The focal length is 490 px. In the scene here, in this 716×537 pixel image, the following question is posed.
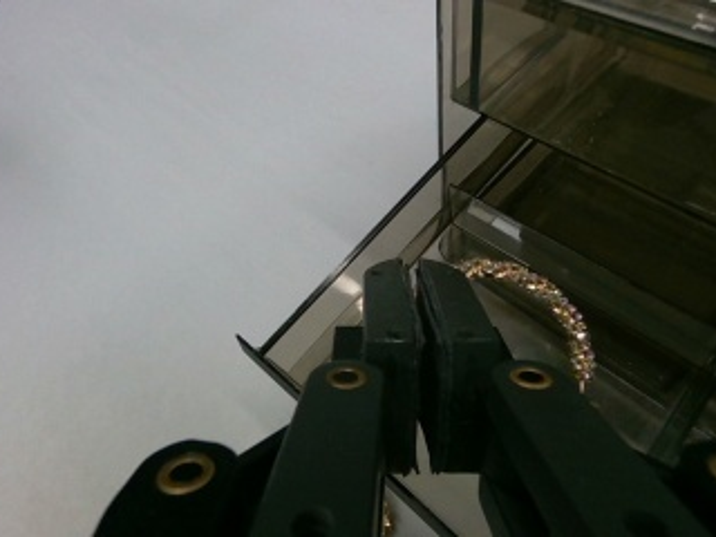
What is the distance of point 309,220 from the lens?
0.664 ft

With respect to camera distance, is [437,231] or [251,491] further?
[437,231]

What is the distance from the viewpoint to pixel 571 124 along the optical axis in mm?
99

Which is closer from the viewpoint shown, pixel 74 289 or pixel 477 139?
pixel 477 139

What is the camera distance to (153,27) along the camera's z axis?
12.26 inches

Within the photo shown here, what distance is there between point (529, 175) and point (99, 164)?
0.670 feet

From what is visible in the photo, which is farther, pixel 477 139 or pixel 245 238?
pixel 245 238

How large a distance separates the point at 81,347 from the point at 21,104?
18.5cm

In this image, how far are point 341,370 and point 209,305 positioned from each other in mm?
128

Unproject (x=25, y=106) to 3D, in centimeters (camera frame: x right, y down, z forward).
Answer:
(-19.2, -9.4, 28.3)

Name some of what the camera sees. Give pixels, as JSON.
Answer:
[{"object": "drawer", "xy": [390, 240]}]

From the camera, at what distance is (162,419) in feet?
0.539

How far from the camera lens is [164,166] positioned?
0.235 meters

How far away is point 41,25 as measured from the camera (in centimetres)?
33.6

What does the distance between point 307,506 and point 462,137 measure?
0.328 ft

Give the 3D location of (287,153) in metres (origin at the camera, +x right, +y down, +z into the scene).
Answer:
(-0.033, -0.054, 0.227)

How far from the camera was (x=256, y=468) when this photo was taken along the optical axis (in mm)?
62

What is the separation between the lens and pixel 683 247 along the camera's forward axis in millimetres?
166
